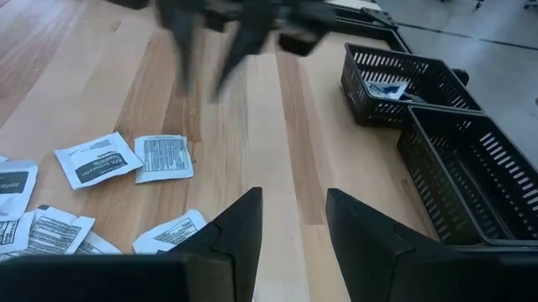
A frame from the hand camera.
What is the depth gap between the gripper fingertips and the basket seen at (473, 174), along the approach direction only?
Answer: Approximately 19.3cm.
Should you shift left or right to be lined up with the thin white packet seen at (18, 170)?
Answer: Left.
What's the forward offset of the thin white packet seen at (18, 170) from the fingertips along the tool axis?
Answer: Approximately 9.6cm.
